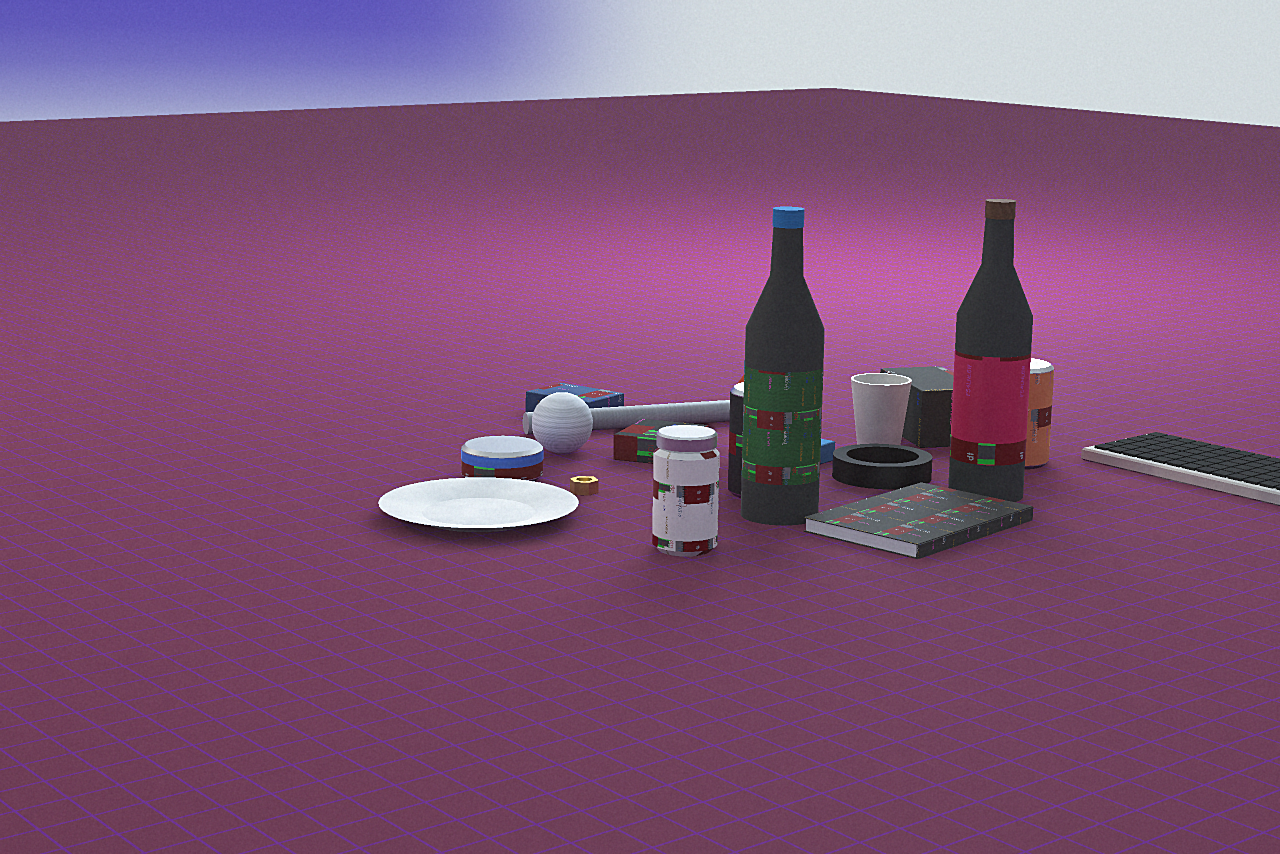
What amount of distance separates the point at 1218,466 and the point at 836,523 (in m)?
0.487

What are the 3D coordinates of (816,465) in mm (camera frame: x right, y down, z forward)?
(170, 37, 2076)

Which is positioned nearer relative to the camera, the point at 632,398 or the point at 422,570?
the point at 422,570

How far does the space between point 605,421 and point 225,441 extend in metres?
0.425

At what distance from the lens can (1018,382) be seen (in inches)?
84.26

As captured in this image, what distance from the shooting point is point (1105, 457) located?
2.327 metres

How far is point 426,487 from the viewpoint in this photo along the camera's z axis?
7.025 feet

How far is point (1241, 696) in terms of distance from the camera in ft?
5.295

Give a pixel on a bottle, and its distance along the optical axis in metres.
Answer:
(783, 388), 2.040 metres

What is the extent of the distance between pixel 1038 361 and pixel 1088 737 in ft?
2.814

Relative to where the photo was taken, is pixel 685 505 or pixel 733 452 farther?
pixel 733 452

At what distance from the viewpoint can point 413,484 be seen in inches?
84.40

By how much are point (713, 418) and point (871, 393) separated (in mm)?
223

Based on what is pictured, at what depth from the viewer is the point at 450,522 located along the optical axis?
2046 millimetres

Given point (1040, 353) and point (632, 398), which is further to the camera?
point (1040, 353)

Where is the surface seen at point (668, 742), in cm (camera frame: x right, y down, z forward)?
(2.0, 22.0, 150.3)

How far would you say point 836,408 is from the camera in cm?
259.7

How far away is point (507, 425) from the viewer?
2.478 metres
